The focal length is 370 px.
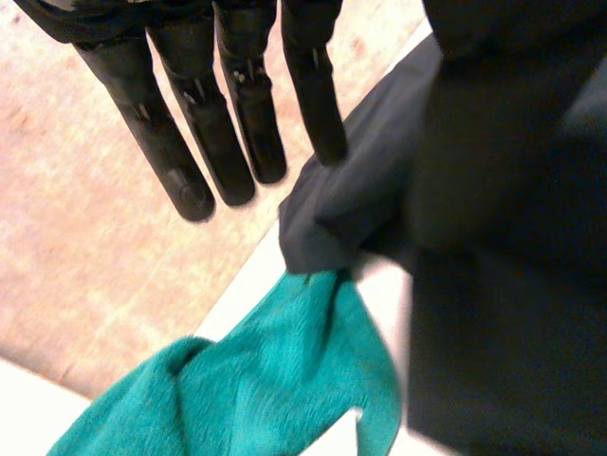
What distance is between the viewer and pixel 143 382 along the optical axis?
0.233 meters

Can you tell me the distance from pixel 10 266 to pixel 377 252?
1.905 ft

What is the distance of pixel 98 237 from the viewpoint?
600 mm

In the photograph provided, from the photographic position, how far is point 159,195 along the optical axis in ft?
2.036

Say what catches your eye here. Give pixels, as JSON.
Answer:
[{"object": "dark garment", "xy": [327, 215]}]

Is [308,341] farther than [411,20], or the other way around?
[411,20]

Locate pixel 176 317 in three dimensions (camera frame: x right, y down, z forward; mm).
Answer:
(-223, 152, 651)

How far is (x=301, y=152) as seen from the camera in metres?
0.683

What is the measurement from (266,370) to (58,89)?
1.835ft

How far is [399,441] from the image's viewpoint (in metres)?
0.180

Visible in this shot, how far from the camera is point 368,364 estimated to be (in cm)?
22.2

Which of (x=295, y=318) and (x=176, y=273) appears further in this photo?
(x=176, y=273)

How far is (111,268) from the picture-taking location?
2.005 feet

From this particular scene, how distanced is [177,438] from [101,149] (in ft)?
1.693

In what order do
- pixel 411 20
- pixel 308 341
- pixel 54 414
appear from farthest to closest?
1. pixel 411 20
2. pixel 54 414
3. pixel 308 341

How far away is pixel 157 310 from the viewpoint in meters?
0.640

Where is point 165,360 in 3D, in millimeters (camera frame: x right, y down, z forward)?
(-92, 85, 244)

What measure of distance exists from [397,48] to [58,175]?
0.639 metres
